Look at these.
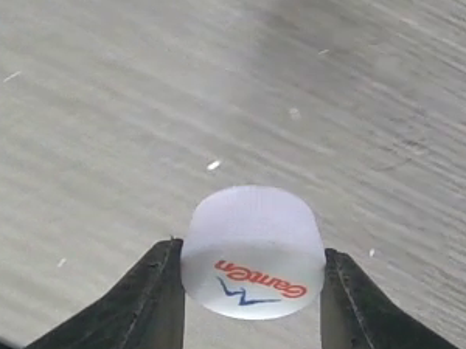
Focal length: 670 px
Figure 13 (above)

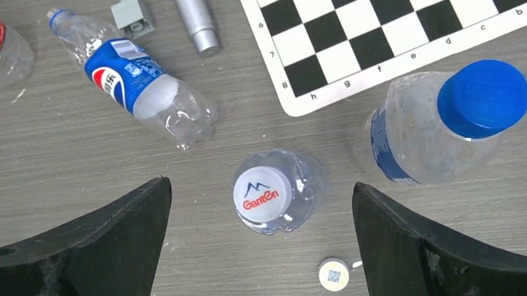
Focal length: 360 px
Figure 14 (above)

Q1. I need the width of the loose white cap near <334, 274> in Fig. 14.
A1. It measures about 3 cm.

